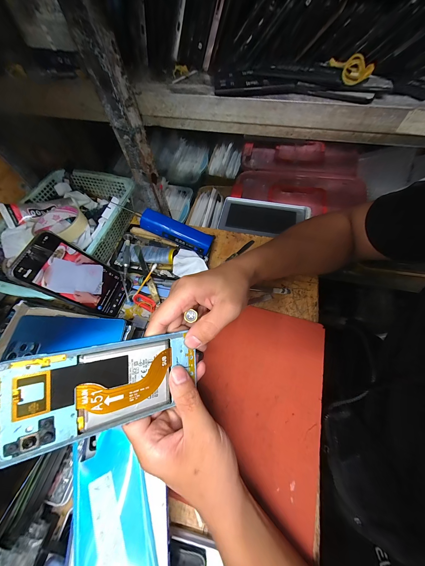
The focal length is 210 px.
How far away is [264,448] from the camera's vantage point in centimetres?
27.1

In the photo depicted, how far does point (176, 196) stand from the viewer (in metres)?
0.615

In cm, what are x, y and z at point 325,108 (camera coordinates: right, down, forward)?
(12.2, -19.0, 21.6)

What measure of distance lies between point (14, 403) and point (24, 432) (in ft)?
0.076

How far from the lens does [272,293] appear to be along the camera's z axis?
365mm

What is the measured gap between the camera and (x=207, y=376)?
312 mm

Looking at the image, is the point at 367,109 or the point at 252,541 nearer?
the point at 252,541

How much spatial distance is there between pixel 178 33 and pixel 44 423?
41.4cm

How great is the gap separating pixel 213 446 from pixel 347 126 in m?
0.355

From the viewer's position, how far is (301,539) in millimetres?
238

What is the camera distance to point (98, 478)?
9.59 inches

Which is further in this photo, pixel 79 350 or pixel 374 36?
pixel 374 36

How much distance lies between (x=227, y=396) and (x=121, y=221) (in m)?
0.360

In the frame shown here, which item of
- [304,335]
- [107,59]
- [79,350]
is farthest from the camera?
[304,335]

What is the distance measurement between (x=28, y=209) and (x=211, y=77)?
374mm

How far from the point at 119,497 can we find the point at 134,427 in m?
0.107

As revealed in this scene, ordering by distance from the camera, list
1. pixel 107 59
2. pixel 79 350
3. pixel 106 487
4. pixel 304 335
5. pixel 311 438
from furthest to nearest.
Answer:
pixel 304 335 → pixel 311 438 → pixel 106 487 → pixel 107 59 → pixel 79 350

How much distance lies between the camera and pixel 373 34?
205mm

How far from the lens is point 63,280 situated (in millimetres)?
303

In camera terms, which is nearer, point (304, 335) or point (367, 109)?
point (367, 109)

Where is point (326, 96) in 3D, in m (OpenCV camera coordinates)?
(0.123, -0.200, 0.213)

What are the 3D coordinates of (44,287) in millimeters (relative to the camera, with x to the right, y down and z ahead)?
(-223, 5, 286)

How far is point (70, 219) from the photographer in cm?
41.7
